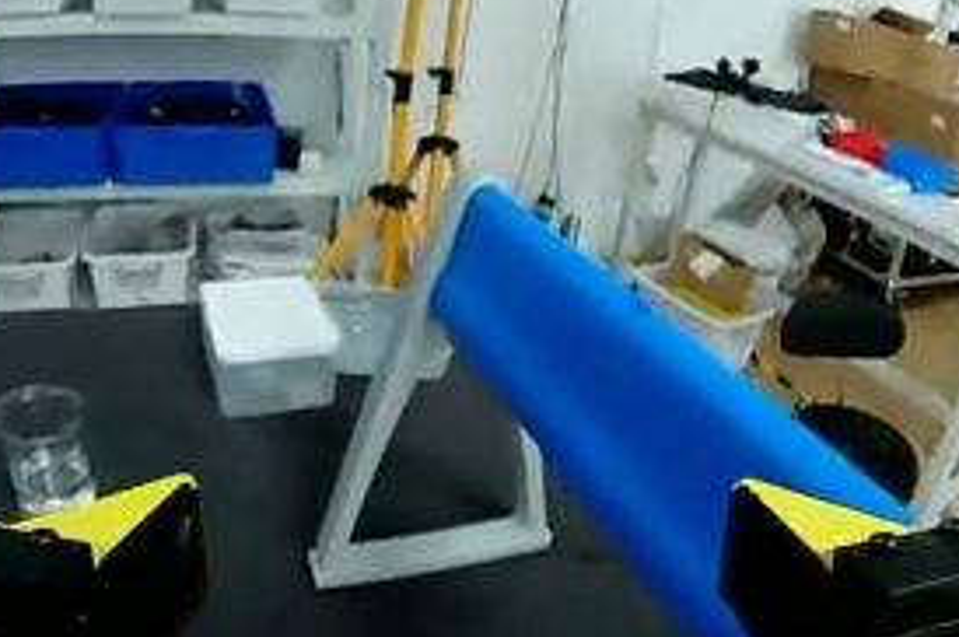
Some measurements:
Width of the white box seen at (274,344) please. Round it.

roughly 11 cm

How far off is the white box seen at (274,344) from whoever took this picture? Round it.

roughly 59 cm

